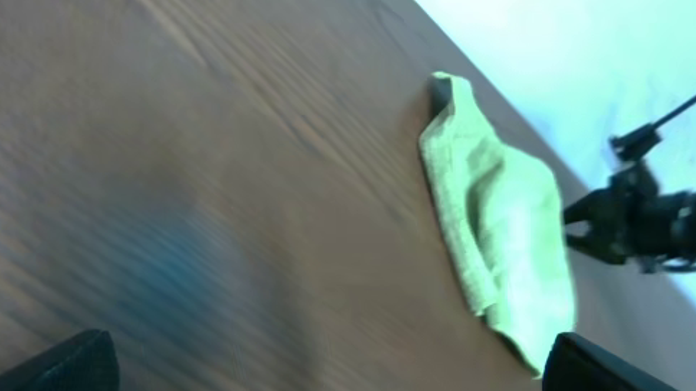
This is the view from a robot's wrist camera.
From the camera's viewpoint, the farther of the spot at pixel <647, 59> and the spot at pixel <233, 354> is the spot at pixel <647, 59>.
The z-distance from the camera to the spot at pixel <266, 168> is 0.287 metres.
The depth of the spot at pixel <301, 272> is 0.271 metres.
